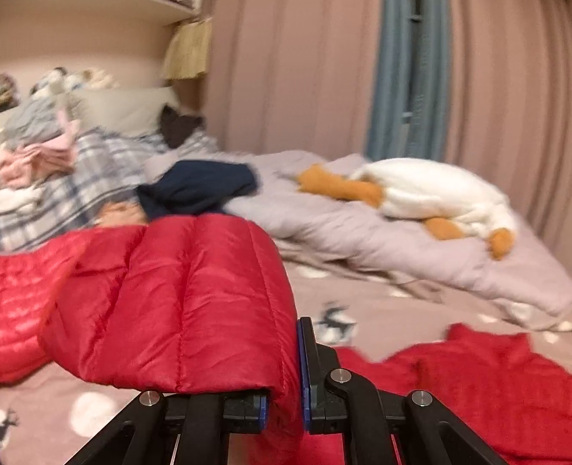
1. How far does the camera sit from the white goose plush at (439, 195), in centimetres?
Looking through the camera, the white goose plush at (439, 195) is about 63.7 cm away.
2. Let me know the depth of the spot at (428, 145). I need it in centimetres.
Measured from the camera, the spot at (428, 145) is 111.8 cm away.
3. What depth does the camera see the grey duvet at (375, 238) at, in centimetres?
The grey duvet at (375, 238) lies at roughly 54.3 cm from the camera.
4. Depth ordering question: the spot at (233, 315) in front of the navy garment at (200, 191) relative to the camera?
Yes.
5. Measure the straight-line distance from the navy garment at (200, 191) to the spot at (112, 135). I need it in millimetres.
The spot at (112, 135) lies at a distance from the navy garment at (200, 191) of about 590 mm.
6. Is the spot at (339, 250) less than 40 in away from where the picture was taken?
Yes.
